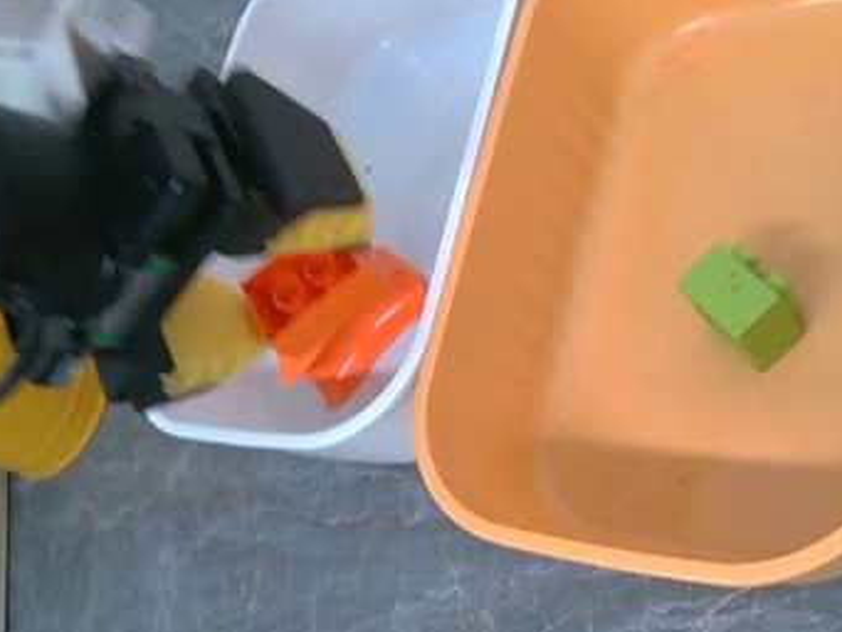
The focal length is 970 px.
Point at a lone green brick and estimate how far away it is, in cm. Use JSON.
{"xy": [741, 304], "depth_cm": 30.6}
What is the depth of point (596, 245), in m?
0.381
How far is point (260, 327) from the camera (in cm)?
36.2
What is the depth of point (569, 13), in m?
0.360
